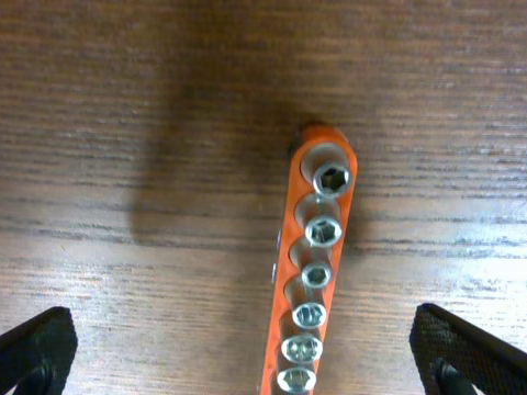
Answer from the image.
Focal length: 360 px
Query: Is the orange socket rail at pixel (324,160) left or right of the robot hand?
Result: Right
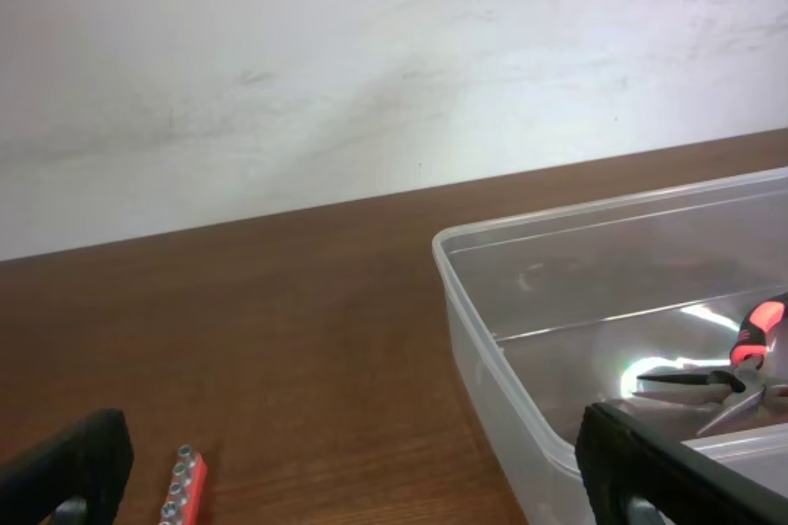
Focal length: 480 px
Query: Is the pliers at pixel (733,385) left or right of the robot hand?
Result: Right
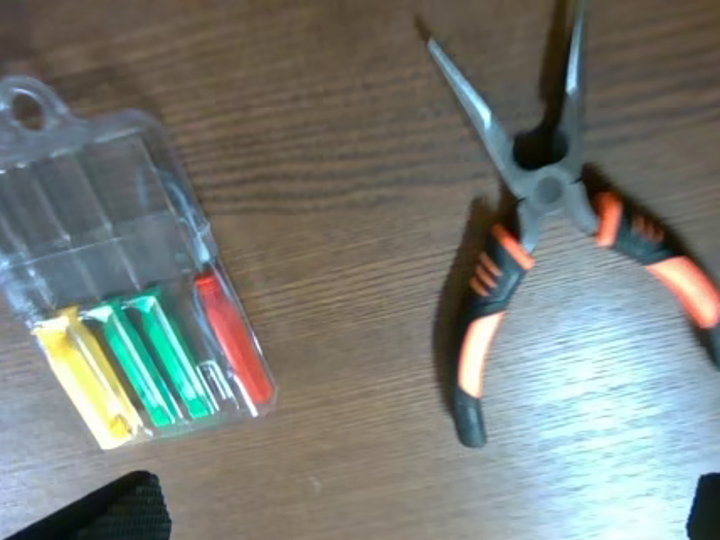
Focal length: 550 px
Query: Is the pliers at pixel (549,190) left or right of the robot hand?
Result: Right
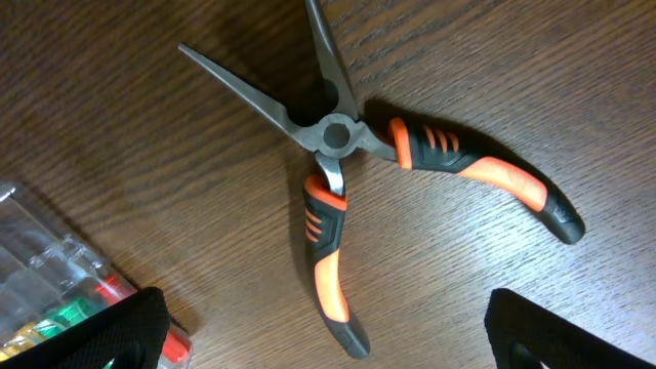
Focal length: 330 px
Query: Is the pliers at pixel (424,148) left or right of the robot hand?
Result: Right
